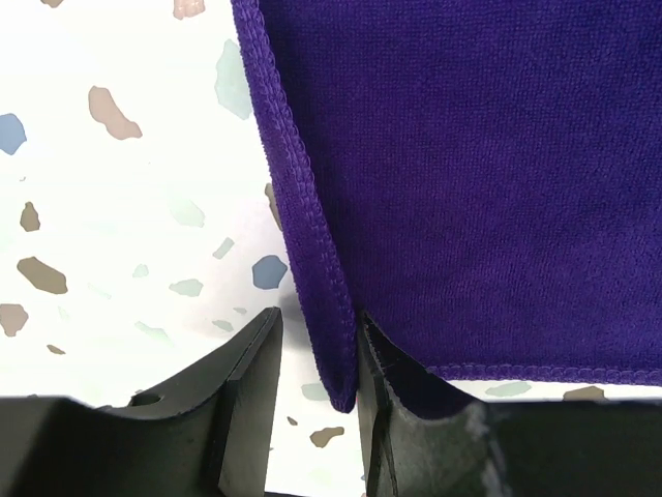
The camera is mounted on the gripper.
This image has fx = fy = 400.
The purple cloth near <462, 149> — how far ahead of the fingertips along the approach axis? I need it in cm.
1.7 centimeters
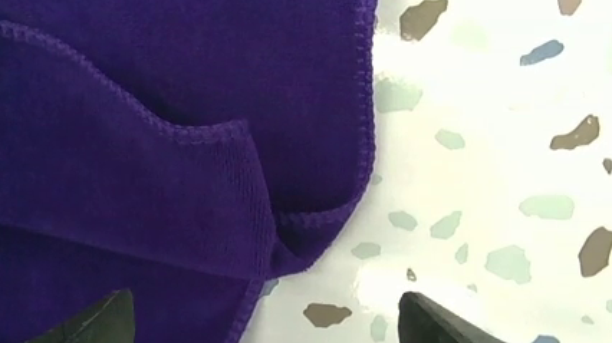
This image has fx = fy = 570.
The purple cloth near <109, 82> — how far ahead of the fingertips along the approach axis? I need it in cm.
8.7 centimeters
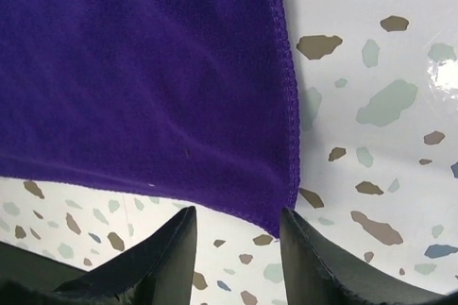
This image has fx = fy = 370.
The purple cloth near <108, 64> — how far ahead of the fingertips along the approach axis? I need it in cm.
8.8 centimeters
